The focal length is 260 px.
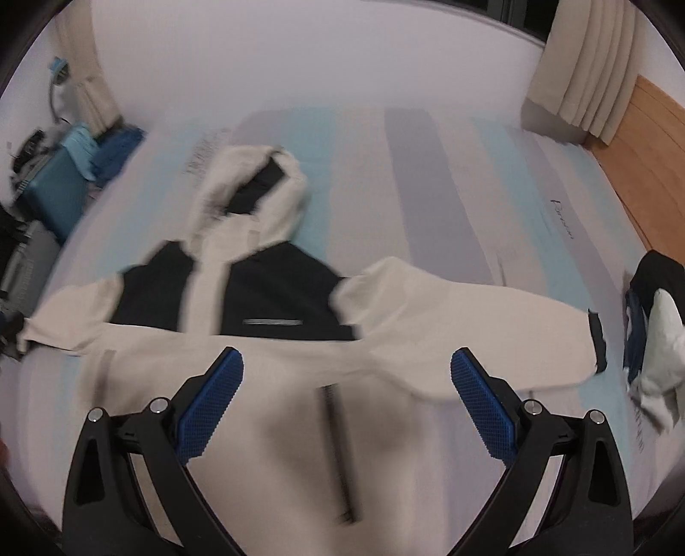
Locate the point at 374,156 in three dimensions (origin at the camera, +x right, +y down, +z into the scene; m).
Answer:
(0.051, -0.299, 0.593)

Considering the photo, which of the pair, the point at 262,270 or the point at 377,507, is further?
the point at 262,270

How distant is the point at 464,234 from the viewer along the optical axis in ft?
1.58

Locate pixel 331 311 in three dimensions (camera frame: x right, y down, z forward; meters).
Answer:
(-0.029, 0.041, 0.348)

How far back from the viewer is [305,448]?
0.26 metres

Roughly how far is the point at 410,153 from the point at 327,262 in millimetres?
386

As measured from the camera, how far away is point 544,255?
1.535 ft

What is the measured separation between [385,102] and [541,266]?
73.6 centimetres

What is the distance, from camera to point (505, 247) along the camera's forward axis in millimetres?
471

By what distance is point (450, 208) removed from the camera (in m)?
0.52

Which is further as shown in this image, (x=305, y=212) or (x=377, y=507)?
(x=305, y=212)

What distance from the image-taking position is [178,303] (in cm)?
34.4

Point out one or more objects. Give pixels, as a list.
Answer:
- headboard [642,141]

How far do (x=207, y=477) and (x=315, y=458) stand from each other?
14.4 centimetres

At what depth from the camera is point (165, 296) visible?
0.35 m

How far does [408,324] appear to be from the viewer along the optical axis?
352 millimetres

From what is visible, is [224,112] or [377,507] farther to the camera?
[224,112]

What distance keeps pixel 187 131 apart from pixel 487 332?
1010 millimetres
